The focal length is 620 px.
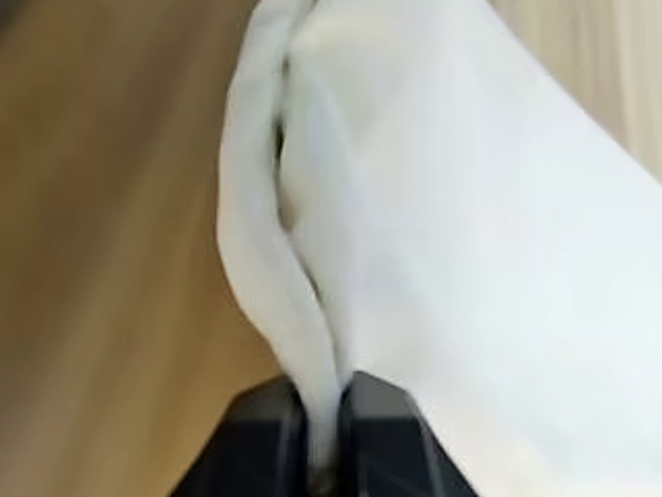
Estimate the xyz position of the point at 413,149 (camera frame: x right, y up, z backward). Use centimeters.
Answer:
(2.0, 2.4, -16.5)

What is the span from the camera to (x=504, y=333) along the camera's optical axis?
0.179 m

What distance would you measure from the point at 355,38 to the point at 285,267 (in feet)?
0.267

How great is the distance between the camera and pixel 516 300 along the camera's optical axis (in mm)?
190

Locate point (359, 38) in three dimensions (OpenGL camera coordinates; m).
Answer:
(0.006, 0.050, -0.162)

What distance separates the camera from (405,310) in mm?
144

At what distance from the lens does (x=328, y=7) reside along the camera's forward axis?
0.159 meters

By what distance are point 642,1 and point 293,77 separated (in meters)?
0.386

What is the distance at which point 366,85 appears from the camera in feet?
0.517

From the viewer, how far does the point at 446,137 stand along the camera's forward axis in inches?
7.13

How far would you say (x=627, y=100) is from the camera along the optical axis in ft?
1.228

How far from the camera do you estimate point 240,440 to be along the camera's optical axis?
7.1 cm

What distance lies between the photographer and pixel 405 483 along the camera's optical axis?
6.6cm

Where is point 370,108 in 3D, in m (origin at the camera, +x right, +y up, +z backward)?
(0.009, 0.032, -0.155)
